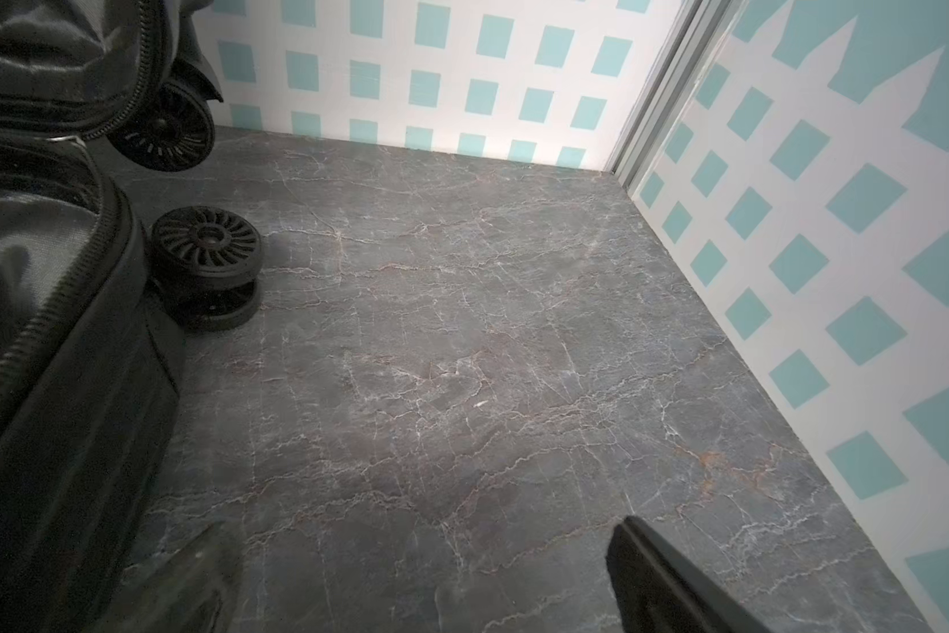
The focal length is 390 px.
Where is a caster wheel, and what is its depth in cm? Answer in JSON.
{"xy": [168, 137], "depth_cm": 20.3}
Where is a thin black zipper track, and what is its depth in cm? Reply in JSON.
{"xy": [27, 353], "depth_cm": 9.4}
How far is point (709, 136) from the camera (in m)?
0.367
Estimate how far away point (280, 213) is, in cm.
30.2
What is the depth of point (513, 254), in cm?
31.2
